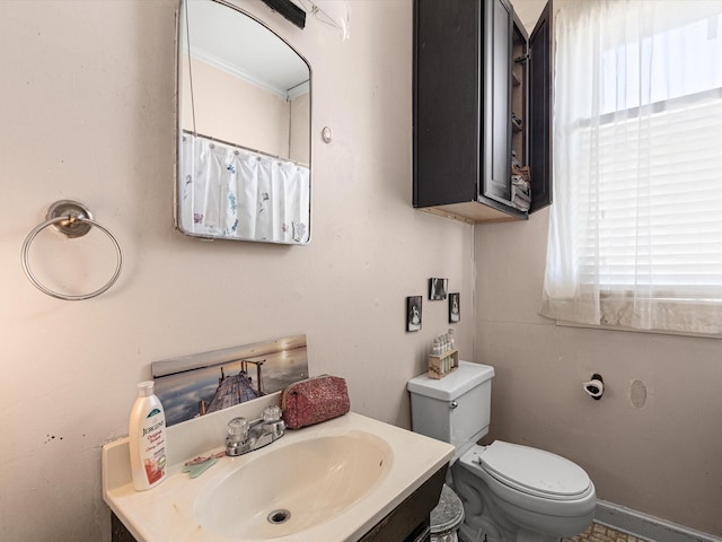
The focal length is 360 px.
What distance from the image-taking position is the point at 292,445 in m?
0.96

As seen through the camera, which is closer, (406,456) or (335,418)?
(406,456)

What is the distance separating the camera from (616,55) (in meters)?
1.63

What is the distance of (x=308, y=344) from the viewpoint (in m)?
1.17

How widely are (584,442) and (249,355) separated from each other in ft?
5.68

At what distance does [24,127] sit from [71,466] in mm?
653

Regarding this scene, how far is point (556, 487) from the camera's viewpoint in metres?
1.30

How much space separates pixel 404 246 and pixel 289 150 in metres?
0.69

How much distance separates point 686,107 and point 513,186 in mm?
727

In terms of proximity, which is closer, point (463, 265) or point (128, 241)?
point (128, 241)

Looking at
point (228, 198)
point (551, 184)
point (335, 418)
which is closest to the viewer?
point (228, 198)

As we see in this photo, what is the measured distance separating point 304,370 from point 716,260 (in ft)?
5.51

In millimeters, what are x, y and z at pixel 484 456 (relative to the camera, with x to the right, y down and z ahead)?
(513, 771, 1506)

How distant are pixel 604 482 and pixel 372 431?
1.48m

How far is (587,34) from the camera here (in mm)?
1706

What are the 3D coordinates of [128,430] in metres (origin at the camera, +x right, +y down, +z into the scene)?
(-0.51, 0.35, 0.79)

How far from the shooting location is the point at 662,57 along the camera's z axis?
1.54 meters

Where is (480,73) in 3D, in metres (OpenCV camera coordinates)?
(0.46, -0.77, 1.41)

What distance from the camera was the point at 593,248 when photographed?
5.56ft

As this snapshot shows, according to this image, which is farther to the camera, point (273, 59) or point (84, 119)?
point (273, 59)

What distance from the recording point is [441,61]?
1.52 meters

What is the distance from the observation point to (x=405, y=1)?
1.58 meters

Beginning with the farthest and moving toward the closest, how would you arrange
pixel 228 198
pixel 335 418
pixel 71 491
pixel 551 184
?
pixel 551 184
pixel 335 418
pixel 228 198
pixel 71 491
